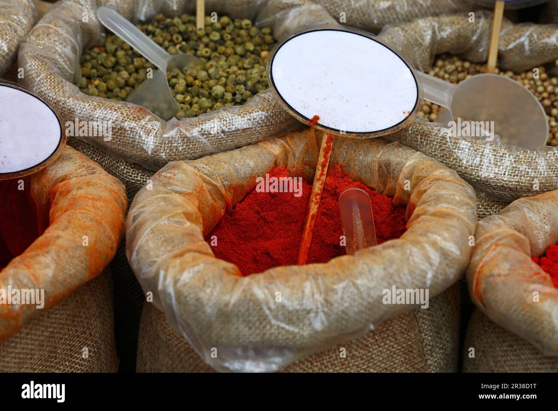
(1) Who's farther from the camera here, the wooden skewer in powder at [315, 198] or the transparent plastic scoop at [489, 109]? Reply in plain English.
Solution: Seen from the camera, of the wooden skewer in powder at [315, 198] and the transparent plastic scoop at [489, 109] the further one is the transparent plastic scoop.
(2) Could you tell me how far apart the transparent plastic scoop at [489, 109] and the wooden skewer in powder at [315, 198] really are? In millimetres, please. Roughly is fine. Reply in plain English.
Solution: A string stretched from the transparent plastic scoop at [489, 109] to the wooden skewer in powder at [315, 198] would measure 222 mm.
(3) What depth would a depth sensor at the camera report for pixel [265, 203]? In millimetres, please. Roughly is fine. Reply in plain English.
Solution: The photo places pixel [265, 203] at a depth of 673 mm.
(4) Is pixel [87, 339] further away from the camera than pixel [72, 35]?
Solution: no
(5) Along the viewing direction, how far away is pixel [101, 115]? In millimetres, please. Roughly is fine. Reply in plain English.
Solution: Pixel [101, 115] lies at roughly 689 mm from the camera.
